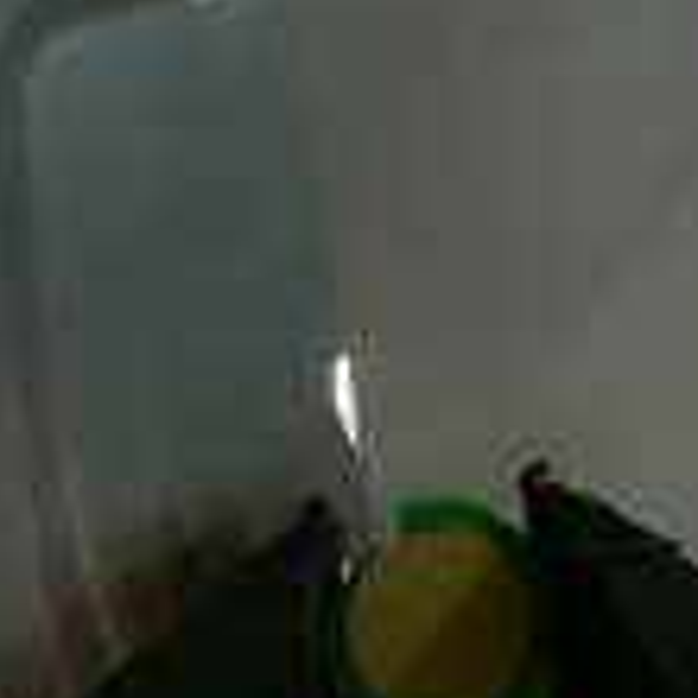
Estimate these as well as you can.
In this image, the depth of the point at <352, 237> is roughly 169 mm.
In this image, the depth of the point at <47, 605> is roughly 159 mm.
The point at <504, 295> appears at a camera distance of 184 mm.
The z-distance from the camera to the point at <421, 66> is 167 mm.
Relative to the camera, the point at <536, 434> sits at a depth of 195 mm.
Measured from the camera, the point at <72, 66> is 145 mm away.
